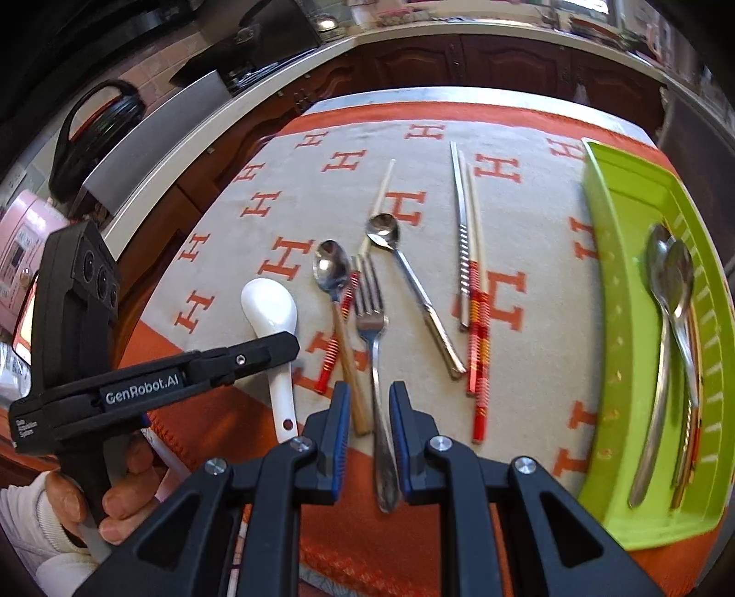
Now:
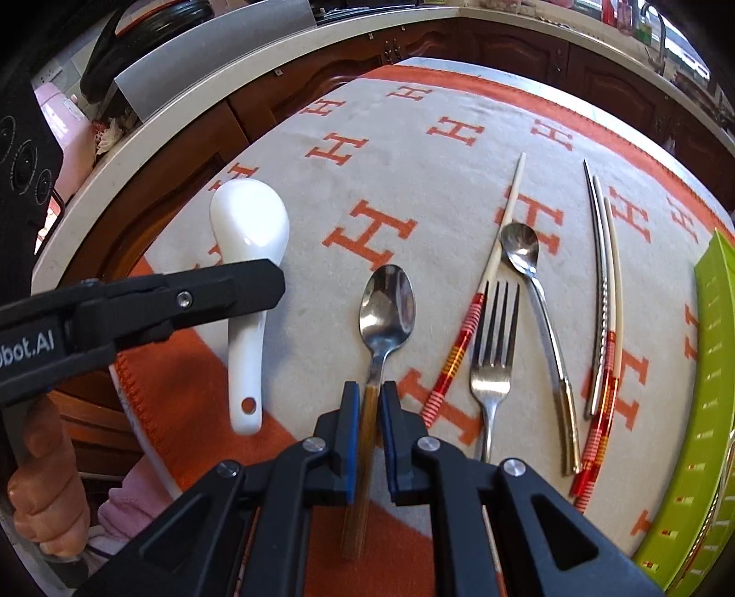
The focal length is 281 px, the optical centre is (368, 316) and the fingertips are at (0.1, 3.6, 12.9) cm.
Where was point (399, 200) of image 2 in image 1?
[303, 229]
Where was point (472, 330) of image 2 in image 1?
[352, 295]
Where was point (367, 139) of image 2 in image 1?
[281, 191]
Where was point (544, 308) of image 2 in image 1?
[406, 265]
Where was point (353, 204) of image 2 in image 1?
[273, 241]
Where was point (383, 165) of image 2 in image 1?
[292, 207]
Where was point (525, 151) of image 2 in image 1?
[395, 158]
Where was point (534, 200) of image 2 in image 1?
[399, 193]
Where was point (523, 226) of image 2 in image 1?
[383, 216]
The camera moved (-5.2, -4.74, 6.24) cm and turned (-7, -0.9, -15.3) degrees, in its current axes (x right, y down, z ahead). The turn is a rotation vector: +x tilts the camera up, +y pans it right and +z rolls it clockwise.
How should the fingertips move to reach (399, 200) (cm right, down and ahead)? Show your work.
Match in image 1: (303, 229)
Lens distortion: too large to triangulate
Estimated depth ≈ 17.9 cm
Right of the camera ≈ 2.1 cm
Down from the camera ≈ -7.9 cm
Offset = (right, down, depth) - fingertips = (2.1, -7.9, 17.9) - (0.1, 3.6, 12.9) = (2.0, -11.5, 5.0) cm
Between the fingers? no
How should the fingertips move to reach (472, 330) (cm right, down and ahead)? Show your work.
Match in image 1: (352, 295)
Lens distortion: small
Without the rotation = (352, 295) rotated by (7, 0.9, 15.3) degrees = (367, 257)
Disparity in x = 367 - 472 = -105 px
Pixels from centre = 367 - 368 = -1 px
Depth = (focal length * move right - pixels from centre * move ahead) / disparity = (281 * (-5.2) - (-1) * 6.24) / (-105) = (-1461.2 - (-6.24)) / (-105) = -1454.96 / (-105) = 13.9 cm
Right of the camera ≈ 5.4 cm
Down from the camera ≈ 0.7 cm
Offset = (right, down, depth) - fingertips = (5.4, 0.7, 13.9) - (0.1, 3.6, 12.9) = (5.3, -2.9, 1.0) cm
Between the fingers? no
